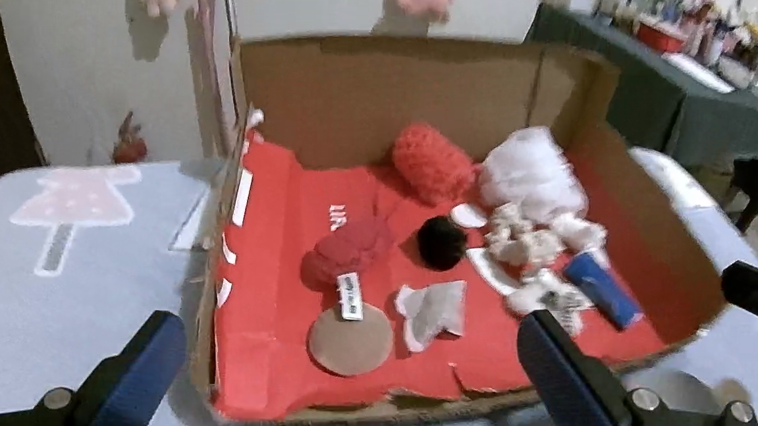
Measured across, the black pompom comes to 3.9 cm.
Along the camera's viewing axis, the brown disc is 24.2 cm out.
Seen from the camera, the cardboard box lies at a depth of 36.1 cm.
